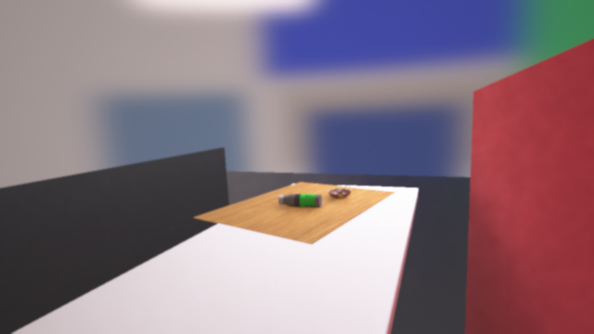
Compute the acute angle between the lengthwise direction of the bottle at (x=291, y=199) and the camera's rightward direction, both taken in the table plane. 16°
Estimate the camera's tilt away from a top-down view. 81°
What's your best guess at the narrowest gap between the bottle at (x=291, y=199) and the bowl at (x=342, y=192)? 7.1 centimeters
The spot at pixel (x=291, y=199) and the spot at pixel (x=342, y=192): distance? 22.2 centimeters
